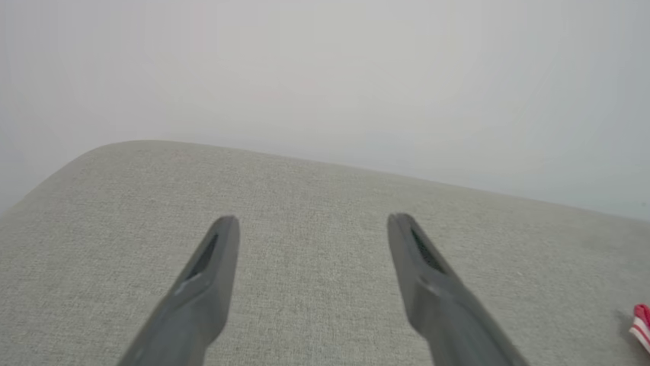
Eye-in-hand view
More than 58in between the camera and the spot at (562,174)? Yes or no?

no

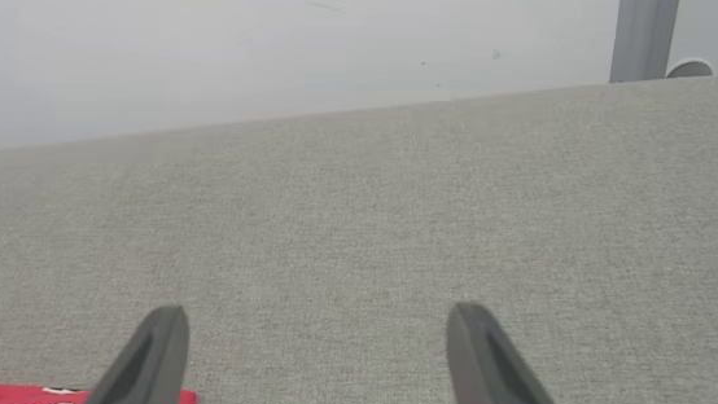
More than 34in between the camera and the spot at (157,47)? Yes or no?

no

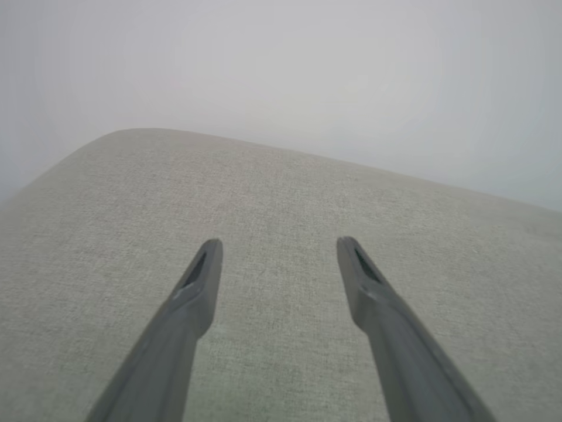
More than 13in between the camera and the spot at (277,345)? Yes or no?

no

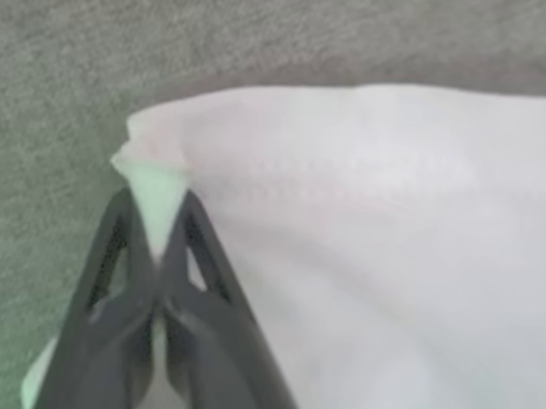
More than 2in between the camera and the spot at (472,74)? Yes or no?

yes

